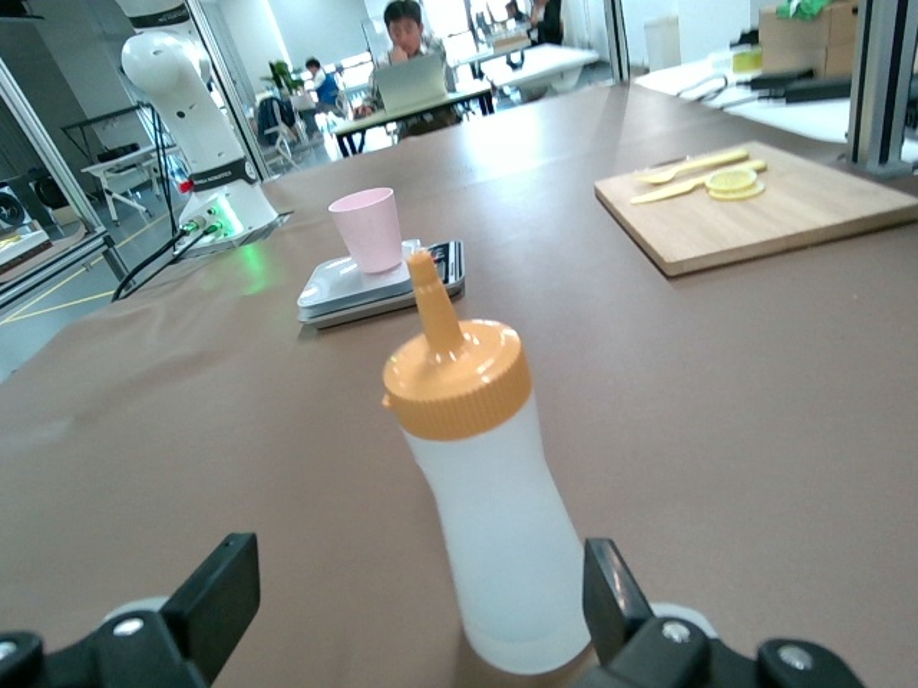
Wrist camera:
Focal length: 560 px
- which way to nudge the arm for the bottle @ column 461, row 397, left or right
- Pretty sure it's right.
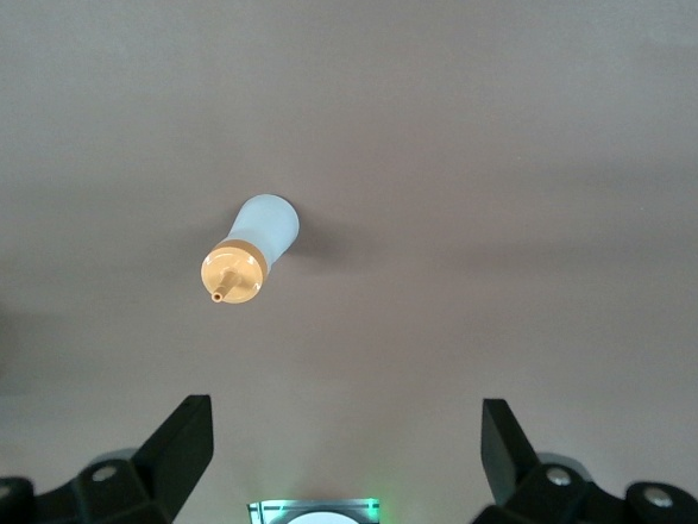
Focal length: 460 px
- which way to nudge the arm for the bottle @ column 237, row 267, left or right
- Pretty sure it's left.
